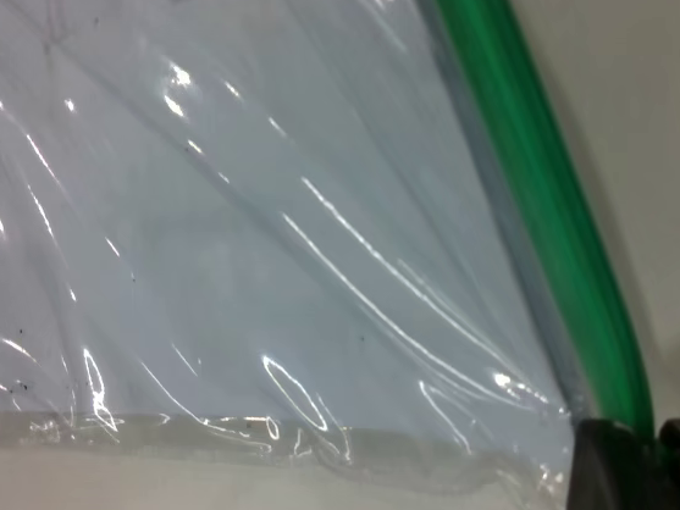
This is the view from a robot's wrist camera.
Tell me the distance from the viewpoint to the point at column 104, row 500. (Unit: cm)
20.4 centimeters.
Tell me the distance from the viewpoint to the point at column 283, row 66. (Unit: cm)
19.4 centimeters.
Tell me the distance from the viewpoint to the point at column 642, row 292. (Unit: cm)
15.6 centimeters.
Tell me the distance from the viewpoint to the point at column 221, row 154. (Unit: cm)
20.0 centimeters.
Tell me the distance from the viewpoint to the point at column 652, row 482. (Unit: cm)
10.1 centimeters.
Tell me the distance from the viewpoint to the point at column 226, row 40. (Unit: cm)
20.2 centimeters.
